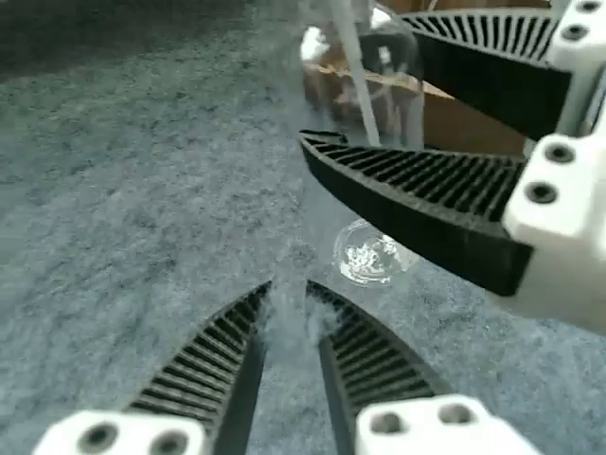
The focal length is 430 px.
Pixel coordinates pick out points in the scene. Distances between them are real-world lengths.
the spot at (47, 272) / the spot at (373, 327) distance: 204 millimeters
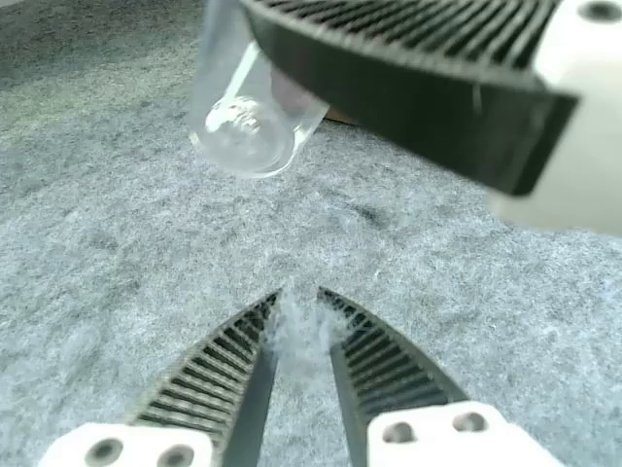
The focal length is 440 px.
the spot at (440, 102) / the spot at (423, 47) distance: 9 millimeters
